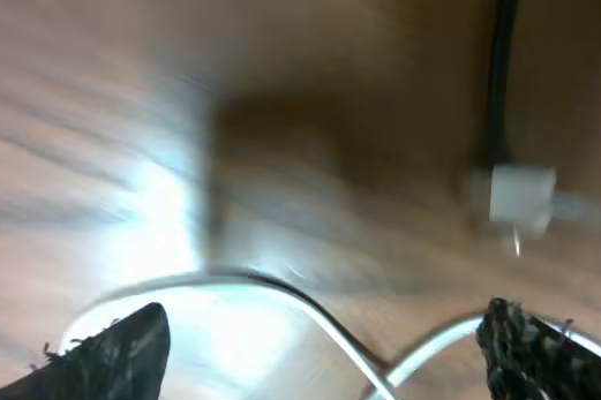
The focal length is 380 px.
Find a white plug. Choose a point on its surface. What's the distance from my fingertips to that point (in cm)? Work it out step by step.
Where the fingertips would meet: pixel (317, 343), depth ≈ 9.5 cm
White plug: pixel (511, 197), depth ≈ 11.3 cm
Ahead = object depth − fingertip depth = 11.3 − 9.5 = 1.8 cm
Right of the fingertips ≈ 5.9 cm
Down from the fingertips ≈ -3.7 cm
Distance = √(ahead² + right² + down²) = √(1.8² + 5.9² + (-3.7)²) = 7.2 cm
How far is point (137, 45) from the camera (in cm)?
9.4
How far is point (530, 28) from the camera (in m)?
0.098
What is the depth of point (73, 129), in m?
0.100
